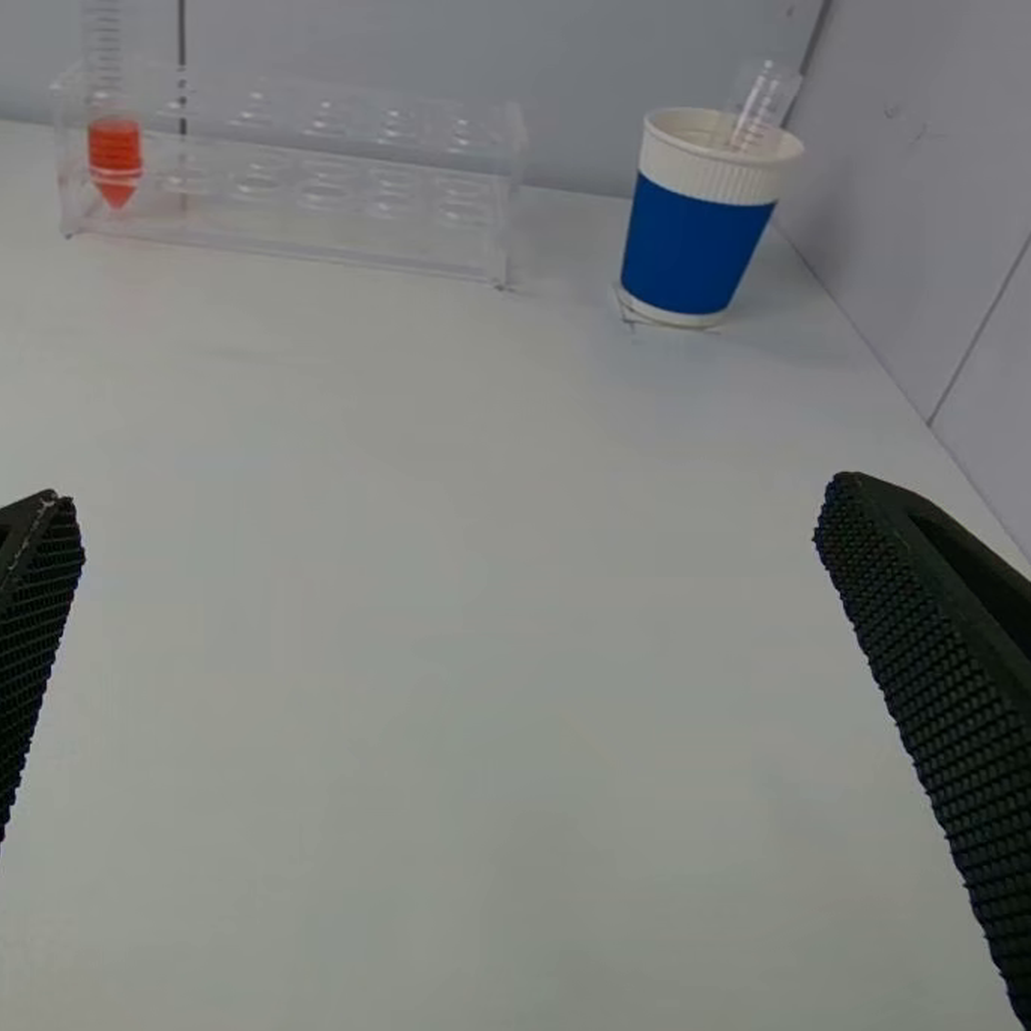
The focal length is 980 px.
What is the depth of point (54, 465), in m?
0.355
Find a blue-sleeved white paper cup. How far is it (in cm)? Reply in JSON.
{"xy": [710, 185], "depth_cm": 45.2}
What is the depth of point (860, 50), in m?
0.556
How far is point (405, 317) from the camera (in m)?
0.477
